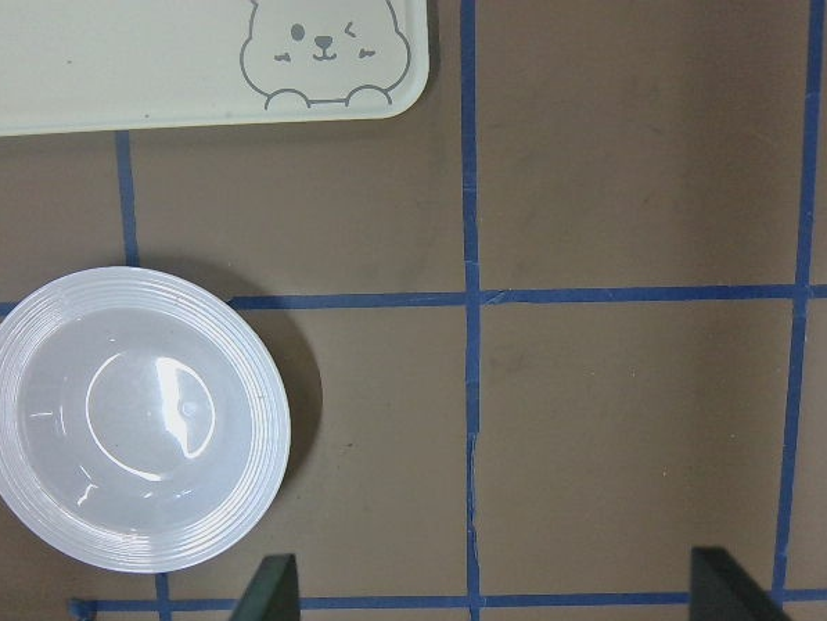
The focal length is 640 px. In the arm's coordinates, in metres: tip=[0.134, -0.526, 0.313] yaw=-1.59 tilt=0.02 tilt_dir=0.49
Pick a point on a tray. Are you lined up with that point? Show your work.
Tray: pixel (136, 71)
Spot straight below the gripper: (463, 369)
Error right in the image ≈ -0.222 m
Error up in the image ≈ 0.216 m
Image right, in the arm's axes = (cos(yaw), sin(yaw)) = (cos(-1.59), sin(-1.59)) = (-0.019, -1.000)
Image up, in the arm's axes = (-sin(yaw), cos(yaw)) = (1.000, -0.019)
Move = error right * image right + error up * image up = -0.222 * (-0.019, -1.000) + 0.216 * (1.000, -0.019) = (0.220, 0.218) m
Goal = tip + move = (0.134, -0.526) + (0.220, 0.218) = (0.354, -0.308) m
Length of the move = sqrt(0.220^2 + 0.218^2) = 0.310 m
Lined up (within 0.02 m)? 0.310 >= 0.02, so no
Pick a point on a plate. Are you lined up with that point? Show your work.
Plate: pixel (136, 437)
Spot straight below the gripper: (463, 369)
Error right in the image ≈ -0.245 m
Error up in the image ≈ -0.046 m
Image right, in the arm's axes = (cos(yaw), sin(yaw)) = (cos(-1.59), sin(-1.59)) = (-0.019, -1.000)
Image up, in the arm's axes = (-sin(yaw), cos(yaw)) = (1.000, -0.019)
Move = error right * image right + error up * image up = -0.245 * (-0.019, -1.000) + (-0.046) * (1.000, -0.019) = (-0.041, 0.246) m
Goal = tip + move = (0.134, -0.526) + (-0.041, 0.246) = (0.093, -0.280) m
Length of the move = sqrt((-0.041)^2 + 0.246^2) = 0.249 m
Lined up (within 0.02 m)? 0.249 >= 0.02, so no
